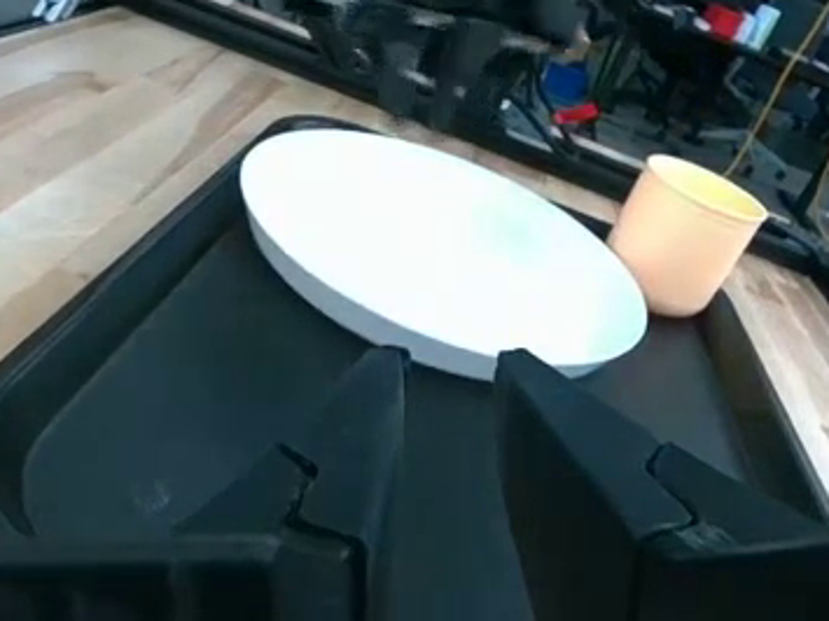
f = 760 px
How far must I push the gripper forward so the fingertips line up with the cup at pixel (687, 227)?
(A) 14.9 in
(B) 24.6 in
(A)
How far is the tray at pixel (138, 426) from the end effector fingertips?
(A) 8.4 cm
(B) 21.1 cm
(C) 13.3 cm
(B)
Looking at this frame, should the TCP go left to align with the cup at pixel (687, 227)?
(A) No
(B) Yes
(A)
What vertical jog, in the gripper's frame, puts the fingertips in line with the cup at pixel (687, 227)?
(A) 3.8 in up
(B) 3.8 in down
(B)
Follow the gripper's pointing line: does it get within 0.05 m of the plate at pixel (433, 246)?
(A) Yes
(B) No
(B)
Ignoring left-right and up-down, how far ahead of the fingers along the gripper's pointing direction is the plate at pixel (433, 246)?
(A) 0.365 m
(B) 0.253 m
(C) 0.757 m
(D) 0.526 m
(A)
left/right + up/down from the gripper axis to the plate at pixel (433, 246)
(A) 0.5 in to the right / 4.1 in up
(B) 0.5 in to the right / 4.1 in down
(B)
